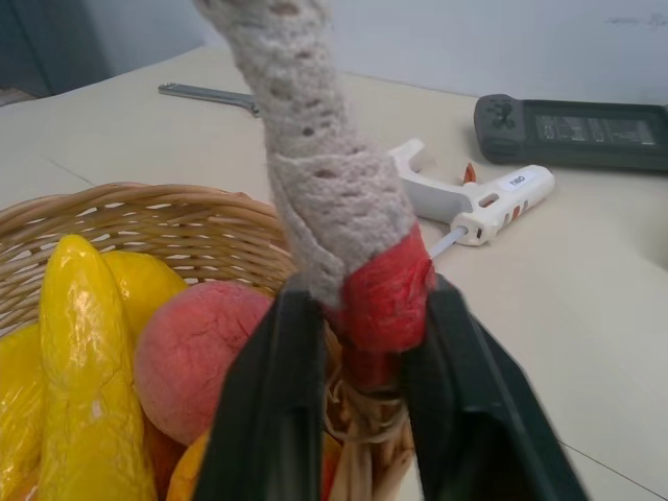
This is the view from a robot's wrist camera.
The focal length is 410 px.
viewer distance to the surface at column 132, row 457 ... 5.4 inches.
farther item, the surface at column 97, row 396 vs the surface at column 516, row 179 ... The surface at column 516, row 179.
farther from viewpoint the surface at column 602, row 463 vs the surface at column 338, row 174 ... The surface at column 602, row 463.
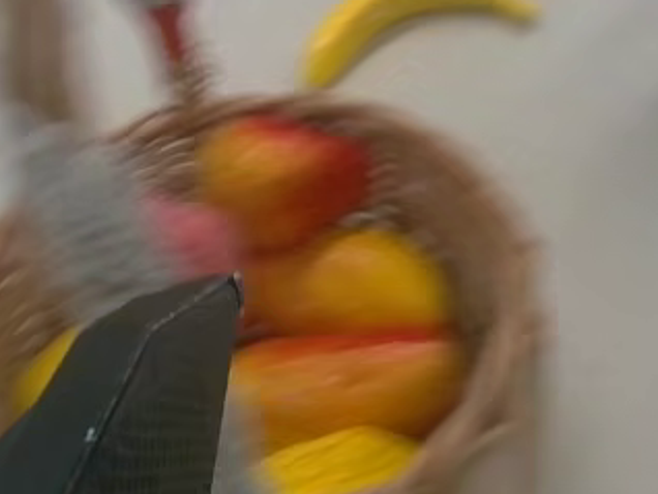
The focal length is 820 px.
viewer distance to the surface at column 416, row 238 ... 12.3 inches.
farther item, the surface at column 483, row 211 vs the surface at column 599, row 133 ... The surface at column 599, row 133.
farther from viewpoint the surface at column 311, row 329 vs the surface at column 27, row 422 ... The surface at column 311, row 329.
